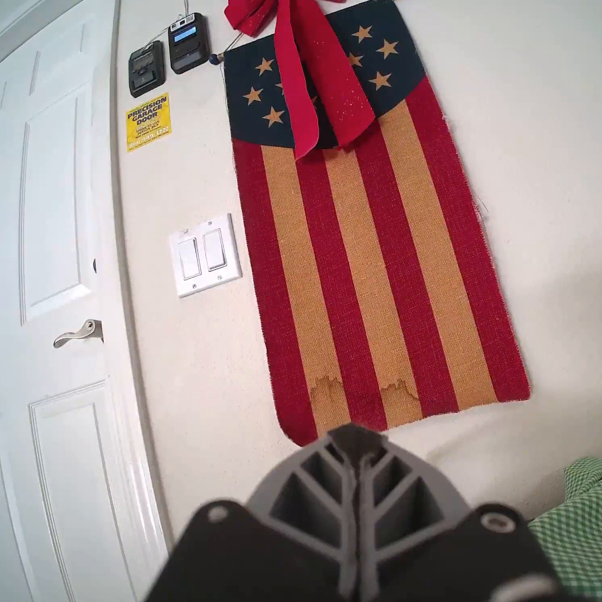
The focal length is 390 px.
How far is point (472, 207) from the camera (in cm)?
54.6
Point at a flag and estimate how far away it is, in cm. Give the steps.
Location: (387, 327)
Endpoints: (250, 258), (470, 192)
Size in pixels = √((470 - 250)² + (258 - 192)²) = 230 px
True size ≈ 34.2 cm
Distance = focal length · true size / size in pixels = 390 · 34.2 / 230 = 58.0 cm
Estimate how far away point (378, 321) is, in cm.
55.5
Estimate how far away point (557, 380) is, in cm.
50.4
